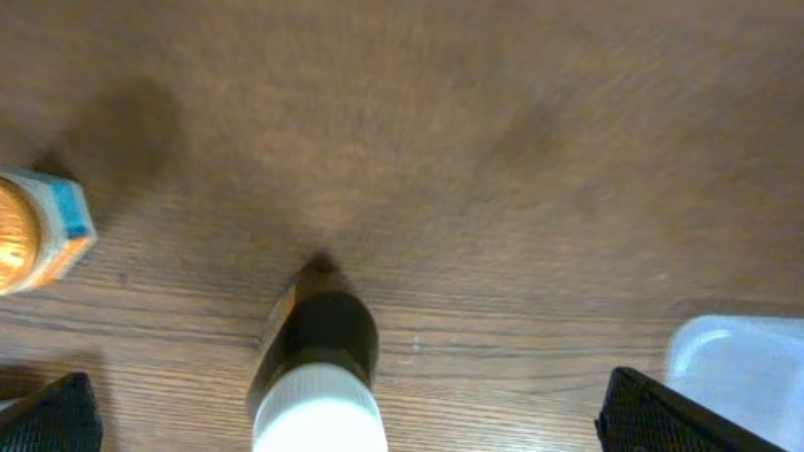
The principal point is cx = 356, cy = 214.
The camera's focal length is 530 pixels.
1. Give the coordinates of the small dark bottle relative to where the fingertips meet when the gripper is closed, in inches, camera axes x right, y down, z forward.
[-0.3, 0.5, 0.6]
